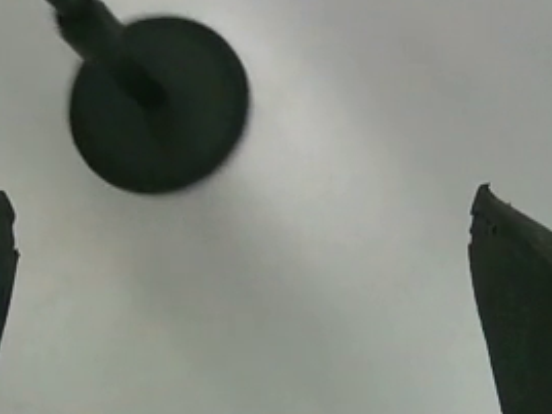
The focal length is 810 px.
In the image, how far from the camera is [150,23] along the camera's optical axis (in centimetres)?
48.5

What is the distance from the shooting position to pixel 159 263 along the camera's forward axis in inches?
18.44

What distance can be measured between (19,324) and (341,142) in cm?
21.3

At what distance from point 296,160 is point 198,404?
145mm

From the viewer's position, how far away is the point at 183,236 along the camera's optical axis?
0.469m

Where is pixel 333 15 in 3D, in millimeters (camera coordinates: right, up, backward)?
(35, 116, -479)

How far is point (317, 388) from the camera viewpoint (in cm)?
44.7

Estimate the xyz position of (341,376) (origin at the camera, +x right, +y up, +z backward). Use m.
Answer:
(0.035, -0.090, -0.446)

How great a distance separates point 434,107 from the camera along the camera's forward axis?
46.3cm

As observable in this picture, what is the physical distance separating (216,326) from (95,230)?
9.1cm

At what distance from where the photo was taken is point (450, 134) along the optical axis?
1.508 ft

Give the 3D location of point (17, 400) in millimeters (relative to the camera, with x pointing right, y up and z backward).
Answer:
(-145, -108, -466)

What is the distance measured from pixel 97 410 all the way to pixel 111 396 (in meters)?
0.011

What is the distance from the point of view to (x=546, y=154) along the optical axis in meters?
0.451

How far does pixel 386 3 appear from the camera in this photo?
1.563 feet

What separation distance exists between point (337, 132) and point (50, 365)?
21.0 centimetres

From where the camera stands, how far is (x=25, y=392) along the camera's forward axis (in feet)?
1.529

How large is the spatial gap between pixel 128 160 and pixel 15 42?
114 millimetres
